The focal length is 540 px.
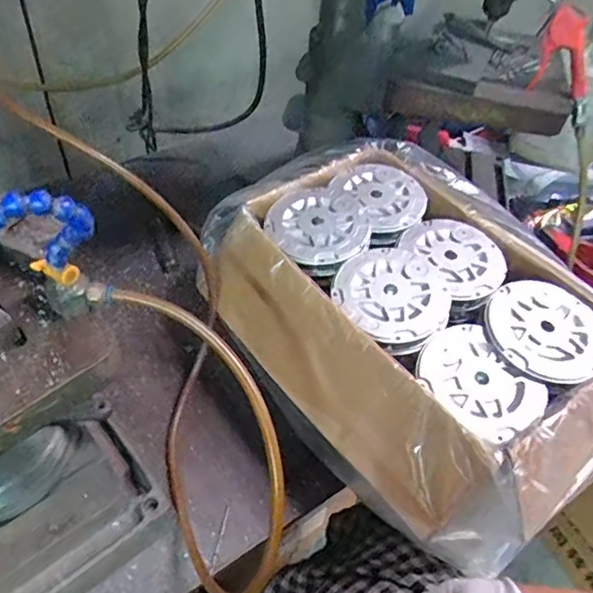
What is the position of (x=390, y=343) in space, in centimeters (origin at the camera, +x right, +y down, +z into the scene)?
(10.5, 5.2, 61.1)

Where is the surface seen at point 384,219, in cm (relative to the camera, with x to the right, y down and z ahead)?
(11.7, -10.3, 72.8)

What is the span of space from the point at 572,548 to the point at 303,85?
114.4 cm

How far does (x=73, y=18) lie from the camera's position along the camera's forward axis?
1.095m

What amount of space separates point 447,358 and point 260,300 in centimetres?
23.7

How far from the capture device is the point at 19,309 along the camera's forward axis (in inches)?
17.90

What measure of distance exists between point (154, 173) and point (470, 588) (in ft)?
3.235

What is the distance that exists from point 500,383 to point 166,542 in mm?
424

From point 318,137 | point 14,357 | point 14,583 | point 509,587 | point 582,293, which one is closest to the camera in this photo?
point 14,357

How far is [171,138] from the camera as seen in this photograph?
1135mm

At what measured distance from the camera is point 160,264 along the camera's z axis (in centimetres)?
92.8

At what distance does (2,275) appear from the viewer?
0.476 m

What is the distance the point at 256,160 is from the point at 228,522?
0.693 metres

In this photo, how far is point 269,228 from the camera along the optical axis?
0.707 metres

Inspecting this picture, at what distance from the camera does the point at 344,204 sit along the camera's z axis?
2.402ft

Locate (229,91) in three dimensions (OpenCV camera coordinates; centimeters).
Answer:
(-16.4, -50.4, 133.5)

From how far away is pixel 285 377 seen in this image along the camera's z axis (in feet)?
2.100

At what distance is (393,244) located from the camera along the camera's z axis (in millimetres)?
716

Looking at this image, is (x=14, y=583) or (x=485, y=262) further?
(x=485, y=262)

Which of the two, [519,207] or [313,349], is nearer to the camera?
[313,349]

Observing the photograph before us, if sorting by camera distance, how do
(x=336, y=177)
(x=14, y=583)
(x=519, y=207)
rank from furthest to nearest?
(x=519, y=207)
(x=336, y=177)
(x=14, y=583)

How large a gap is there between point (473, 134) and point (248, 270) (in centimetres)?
72.1

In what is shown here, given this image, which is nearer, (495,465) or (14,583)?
(495,465)
